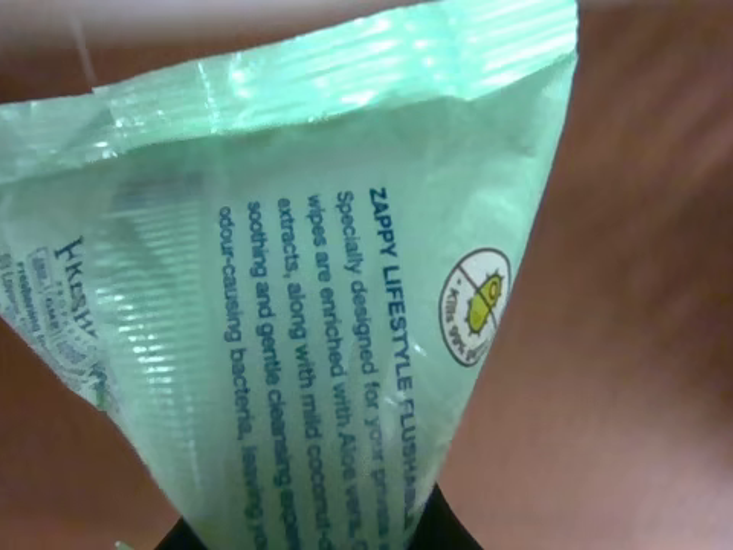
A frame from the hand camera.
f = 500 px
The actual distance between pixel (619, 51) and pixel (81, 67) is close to 40 cm.
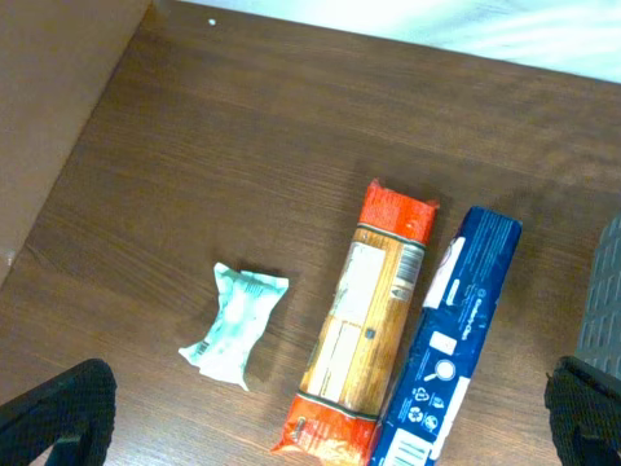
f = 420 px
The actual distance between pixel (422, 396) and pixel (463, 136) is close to 31 cm.
